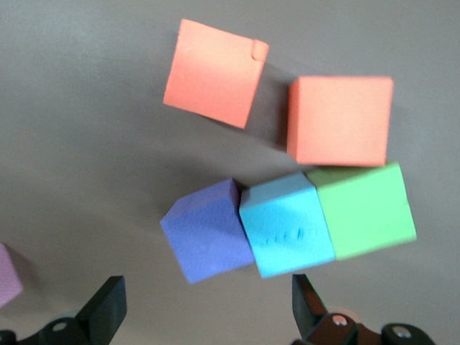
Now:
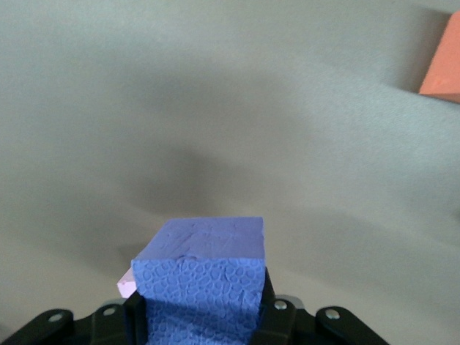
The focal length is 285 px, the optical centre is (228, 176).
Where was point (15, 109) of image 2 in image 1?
out of view
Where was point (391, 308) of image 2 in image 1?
[186, 309]
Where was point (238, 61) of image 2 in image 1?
[28, 68]
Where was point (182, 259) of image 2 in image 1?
moved
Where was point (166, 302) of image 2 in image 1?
moved
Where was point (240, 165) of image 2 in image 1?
[38, 166]
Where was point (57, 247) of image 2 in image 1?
out of view
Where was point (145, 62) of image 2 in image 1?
out of view
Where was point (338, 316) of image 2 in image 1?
on the gripper
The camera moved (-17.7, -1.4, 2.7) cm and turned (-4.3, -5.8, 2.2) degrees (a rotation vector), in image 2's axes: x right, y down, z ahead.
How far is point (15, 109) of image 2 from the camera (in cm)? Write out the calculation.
In image 1: out of view, so can't triangulate
Estimated depth ≈ 30.7 cm
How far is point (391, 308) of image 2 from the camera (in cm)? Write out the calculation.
In image 1: (186, 309)
Lens distortion: small
With the camera's turn undone = (186, 309) rotated by (4.3, 5.8, -2.2) degrees = (221, 284)
Shift in x = 221 − 391 = -170 px
Pixels from centre = 221 − 228 = -7 px
Depth = (focal length × move right − pixels from centre × move ahead) / shift = (285 × (-17.7) − (-7) × 2.7) / (-170) = (-5044.5 − (-18.9)) / (-170) = -5025.6 / (-170) = 29.6 cm
